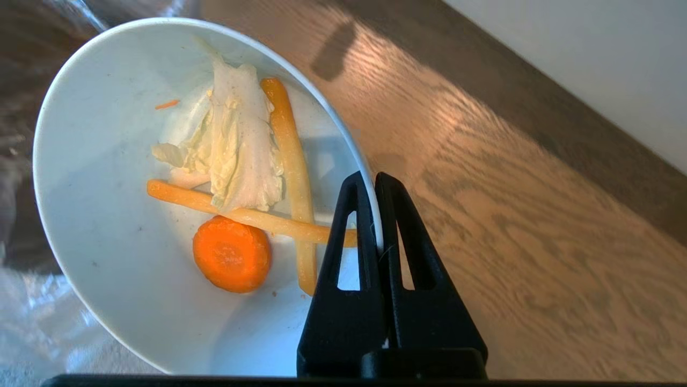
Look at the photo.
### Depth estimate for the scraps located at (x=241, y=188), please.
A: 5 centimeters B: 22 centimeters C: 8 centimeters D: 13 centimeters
D

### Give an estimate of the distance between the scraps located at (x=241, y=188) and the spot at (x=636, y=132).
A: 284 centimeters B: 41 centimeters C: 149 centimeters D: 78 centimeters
B

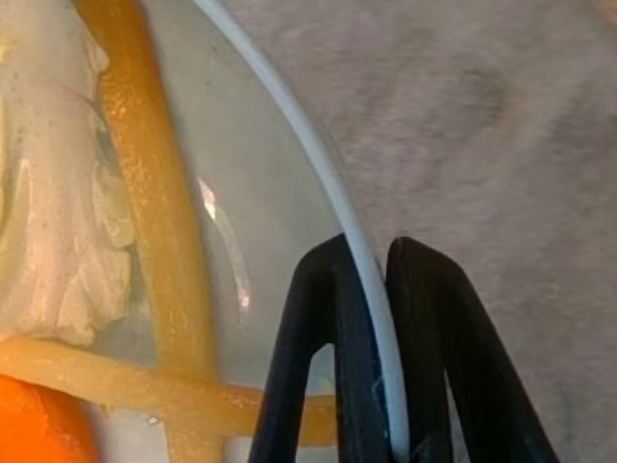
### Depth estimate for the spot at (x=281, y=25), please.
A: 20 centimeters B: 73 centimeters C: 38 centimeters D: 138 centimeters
B

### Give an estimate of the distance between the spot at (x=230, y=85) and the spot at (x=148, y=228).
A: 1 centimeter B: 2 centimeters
B

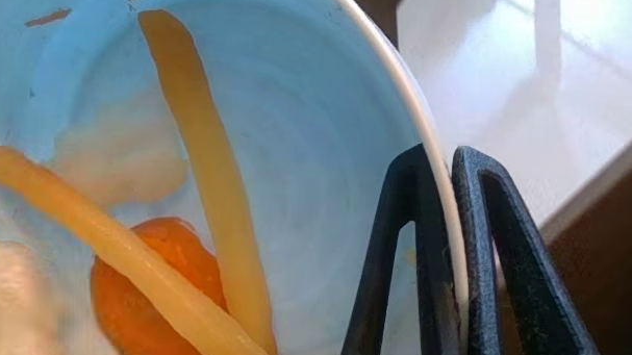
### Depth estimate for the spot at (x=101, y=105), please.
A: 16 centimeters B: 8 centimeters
A

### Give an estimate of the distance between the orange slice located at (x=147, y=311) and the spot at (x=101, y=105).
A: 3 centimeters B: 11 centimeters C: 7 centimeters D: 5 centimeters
D

